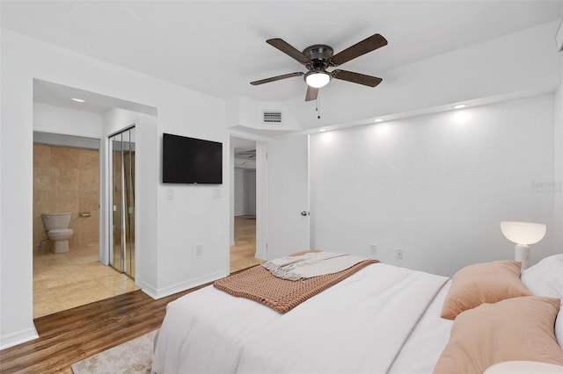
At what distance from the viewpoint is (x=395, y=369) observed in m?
1.03

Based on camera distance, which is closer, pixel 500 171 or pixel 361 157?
pixel 500 171

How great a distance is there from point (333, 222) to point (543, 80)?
8.57ft

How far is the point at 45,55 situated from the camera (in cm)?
235

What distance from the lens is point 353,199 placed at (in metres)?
3.69

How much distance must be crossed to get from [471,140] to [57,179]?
6.88 metres

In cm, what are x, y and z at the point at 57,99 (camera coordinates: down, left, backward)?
(-119, 305, -361)

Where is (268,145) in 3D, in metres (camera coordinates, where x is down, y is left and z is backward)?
(-0.72, 0.22, -4.59)

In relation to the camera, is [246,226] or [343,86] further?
[246,226]

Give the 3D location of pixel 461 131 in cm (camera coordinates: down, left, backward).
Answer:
(-60, -194, -286)

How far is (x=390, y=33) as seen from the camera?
7.47ft

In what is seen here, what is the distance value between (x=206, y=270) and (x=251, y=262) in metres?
1.09

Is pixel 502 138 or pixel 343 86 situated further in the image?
pixel 343 86

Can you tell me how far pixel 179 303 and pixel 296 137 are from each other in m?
3.10

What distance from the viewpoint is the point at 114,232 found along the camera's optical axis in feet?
13.5

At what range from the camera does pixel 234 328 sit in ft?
4.23

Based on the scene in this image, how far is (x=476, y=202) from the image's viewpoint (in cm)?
279

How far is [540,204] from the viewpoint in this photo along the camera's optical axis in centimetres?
249

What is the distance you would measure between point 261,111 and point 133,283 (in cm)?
297

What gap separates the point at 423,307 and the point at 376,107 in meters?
2.37

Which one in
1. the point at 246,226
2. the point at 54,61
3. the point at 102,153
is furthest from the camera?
the point at 246,226

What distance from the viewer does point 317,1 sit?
1.88m

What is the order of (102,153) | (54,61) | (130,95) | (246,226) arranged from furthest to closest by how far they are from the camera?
1. (246,226)
2. (102,153)
3. (130,95)
4. (54,61)
